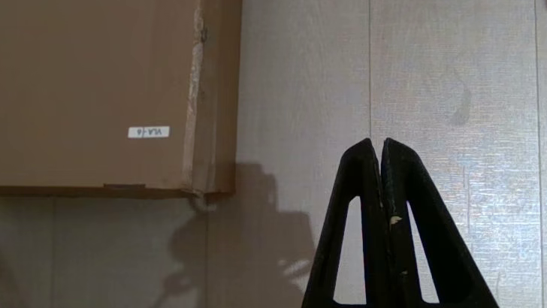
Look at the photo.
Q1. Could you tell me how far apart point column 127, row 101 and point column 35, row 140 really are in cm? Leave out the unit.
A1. 9.1

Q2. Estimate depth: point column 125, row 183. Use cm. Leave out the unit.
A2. 45.4

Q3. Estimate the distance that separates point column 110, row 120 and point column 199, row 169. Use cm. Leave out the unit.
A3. 9.0

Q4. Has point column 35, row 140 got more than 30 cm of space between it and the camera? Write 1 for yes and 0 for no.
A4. 1

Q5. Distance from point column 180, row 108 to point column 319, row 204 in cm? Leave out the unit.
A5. 22.0

